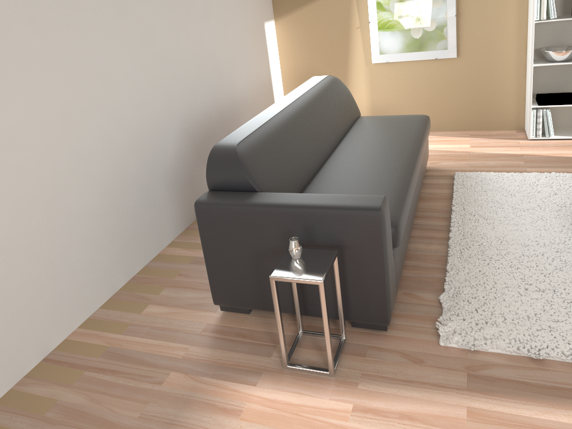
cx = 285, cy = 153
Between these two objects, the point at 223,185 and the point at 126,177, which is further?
the point at 126,177

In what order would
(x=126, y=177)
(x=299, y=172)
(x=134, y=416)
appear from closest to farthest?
(x=134, y=416) < (x=299, y=172) < (x=126, y=177)

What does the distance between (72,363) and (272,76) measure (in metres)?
3.49

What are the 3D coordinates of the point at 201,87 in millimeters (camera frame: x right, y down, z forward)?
(-654, -516, 3826)

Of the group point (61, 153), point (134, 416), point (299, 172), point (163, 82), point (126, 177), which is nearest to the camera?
point (134, 416)

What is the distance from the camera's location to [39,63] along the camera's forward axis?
2393 mm

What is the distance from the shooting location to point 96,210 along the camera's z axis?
2.75m

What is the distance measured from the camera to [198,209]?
2360 millimetres

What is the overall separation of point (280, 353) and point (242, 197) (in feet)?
2.40

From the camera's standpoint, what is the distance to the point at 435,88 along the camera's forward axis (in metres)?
4.90

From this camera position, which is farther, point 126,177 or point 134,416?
point 126,177

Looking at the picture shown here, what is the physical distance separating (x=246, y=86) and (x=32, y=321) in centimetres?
278

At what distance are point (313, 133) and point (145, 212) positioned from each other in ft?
3.93

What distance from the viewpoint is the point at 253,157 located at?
98.4 inches

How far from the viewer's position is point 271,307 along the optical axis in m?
2.41

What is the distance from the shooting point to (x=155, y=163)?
326 centimetres

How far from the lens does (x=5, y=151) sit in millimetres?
2217

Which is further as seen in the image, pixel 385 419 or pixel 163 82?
pixel 163 82

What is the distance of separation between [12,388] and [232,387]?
1032 mm

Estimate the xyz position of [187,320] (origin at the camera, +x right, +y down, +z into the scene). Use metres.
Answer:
(-0.51, 0.87, 2.56)

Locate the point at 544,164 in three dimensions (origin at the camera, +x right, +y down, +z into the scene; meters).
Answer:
(2.06, 0.09, 3.90)

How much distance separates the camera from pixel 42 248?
2.41 meters

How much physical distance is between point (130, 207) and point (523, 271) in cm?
226
